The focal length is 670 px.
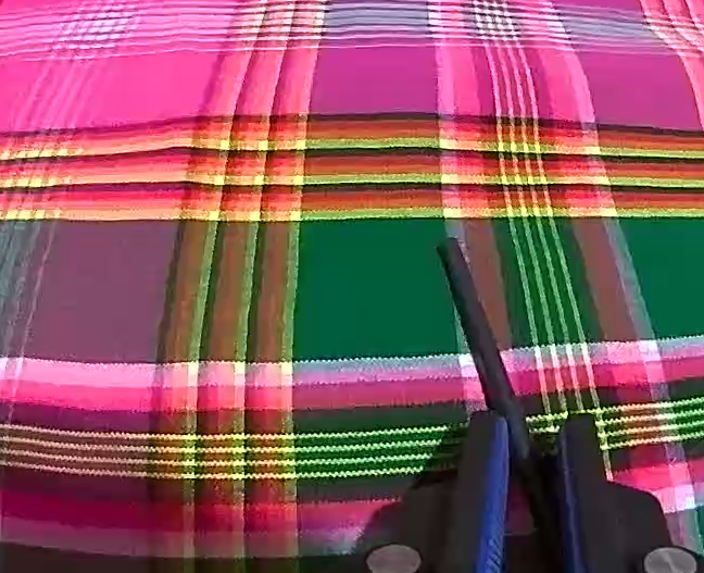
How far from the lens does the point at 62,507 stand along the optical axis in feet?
0.392

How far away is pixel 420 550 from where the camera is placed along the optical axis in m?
0.086

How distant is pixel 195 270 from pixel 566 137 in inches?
4.04

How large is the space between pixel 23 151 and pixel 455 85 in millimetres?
125

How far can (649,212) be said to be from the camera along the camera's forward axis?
158mm

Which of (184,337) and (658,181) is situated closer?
(184,337)

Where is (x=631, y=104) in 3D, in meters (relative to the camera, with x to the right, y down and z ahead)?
(0.081, -0.054, 0.179)

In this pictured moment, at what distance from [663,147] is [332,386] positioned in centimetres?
11.4

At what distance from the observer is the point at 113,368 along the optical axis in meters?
0.136

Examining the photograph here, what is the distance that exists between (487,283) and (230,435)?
0.212 ft

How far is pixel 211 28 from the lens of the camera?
19.6 cm

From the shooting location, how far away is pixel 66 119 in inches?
6.89

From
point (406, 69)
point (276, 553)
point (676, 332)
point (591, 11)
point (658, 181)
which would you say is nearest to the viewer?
point (276, 553)

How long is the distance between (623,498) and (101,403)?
101mm

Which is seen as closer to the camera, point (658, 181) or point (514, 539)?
point (514, 539)

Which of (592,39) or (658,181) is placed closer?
(658,181)

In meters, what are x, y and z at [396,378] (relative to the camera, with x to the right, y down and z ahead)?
(0.009, 0.019, 0.134)

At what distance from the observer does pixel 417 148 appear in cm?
16.8

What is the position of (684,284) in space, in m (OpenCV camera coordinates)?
(0.079, 0.000, 0.145)

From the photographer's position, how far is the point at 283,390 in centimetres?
13.3

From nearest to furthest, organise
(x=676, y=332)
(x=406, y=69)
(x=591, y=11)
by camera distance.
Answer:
(x=676, y=332)
(x=406, y=69)
(x=591, y=11)

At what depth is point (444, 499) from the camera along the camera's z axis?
98 millimetres
